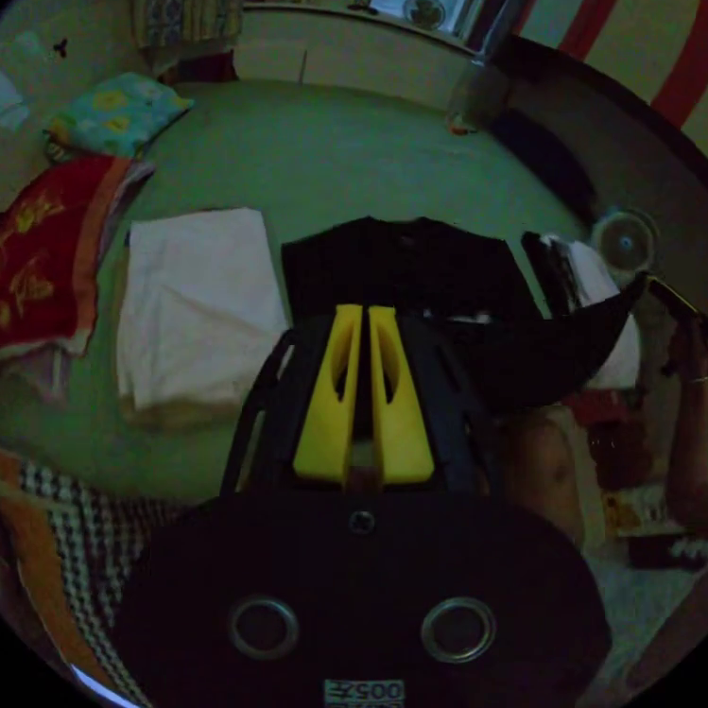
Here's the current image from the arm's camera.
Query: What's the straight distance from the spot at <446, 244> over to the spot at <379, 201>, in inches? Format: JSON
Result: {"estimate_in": 14.5}
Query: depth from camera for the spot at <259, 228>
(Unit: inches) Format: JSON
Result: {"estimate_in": 30.0}
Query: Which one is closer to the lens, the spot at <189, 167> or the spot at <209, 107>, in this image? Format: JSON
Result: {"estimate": "spot at <189, 167>"}
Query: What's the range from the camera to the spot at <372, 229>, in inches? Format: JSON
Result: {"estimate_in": 37.4}
